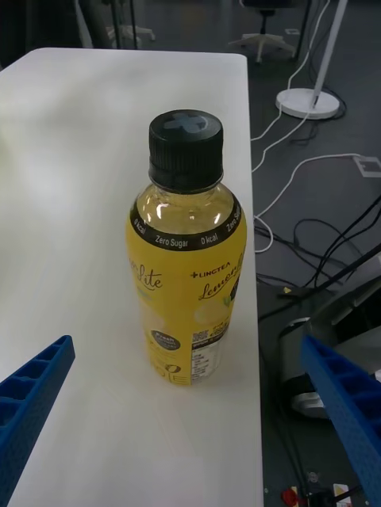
Which would more easily pass through a narrow gap, the black cap at (182, 150) or the small yellow plastic bottle at (186, 245)? Answer: the black cap
If a lidar swept both from the same distance, which of the small yellow plastic bottle at (186, 245) or the black cap at (182, 150) would it hit with more beams? Answer: the small yellow plastic bottle
